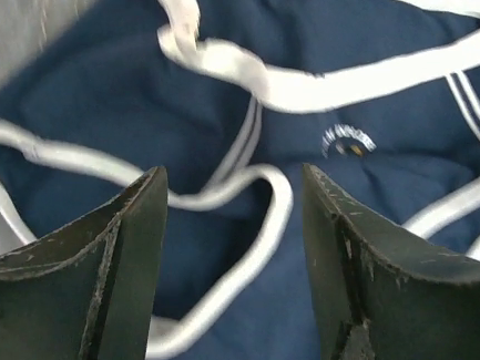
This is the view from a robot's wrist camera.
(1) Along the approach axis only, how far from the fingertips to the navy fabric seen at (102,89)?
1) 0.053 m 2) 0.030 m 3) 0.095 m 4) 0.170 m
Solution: 1) 0.053 m
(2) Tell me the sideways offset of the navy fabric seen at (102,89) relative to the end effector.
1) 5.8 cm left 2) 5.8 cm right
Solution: 1) 5.8 cm left
